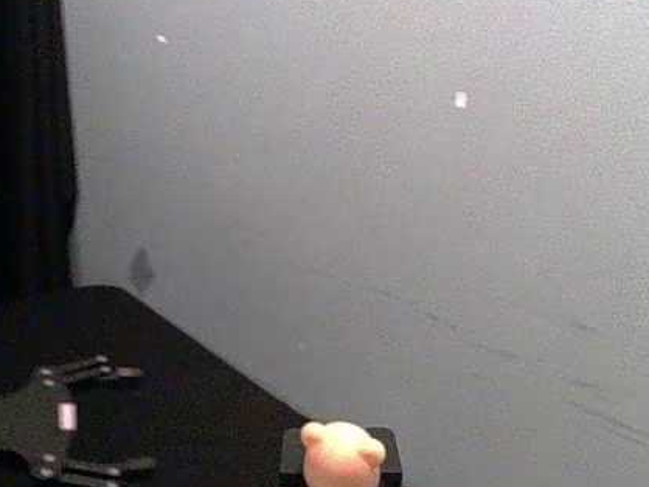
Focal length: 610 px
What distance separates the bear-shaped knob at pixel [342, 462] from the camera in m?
0.135
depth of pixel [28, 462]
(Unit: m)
0.383
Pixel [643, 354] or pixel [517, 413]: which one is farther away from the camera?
pixel [517, 413]
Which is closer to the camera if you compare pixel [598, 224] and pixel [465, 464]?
pixel [598, 224]
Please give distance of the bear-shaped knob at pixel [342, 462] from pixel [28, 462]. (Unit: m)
0.328
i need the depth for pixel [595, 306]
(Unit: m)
0.429
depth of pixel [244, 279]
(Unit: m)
0.711
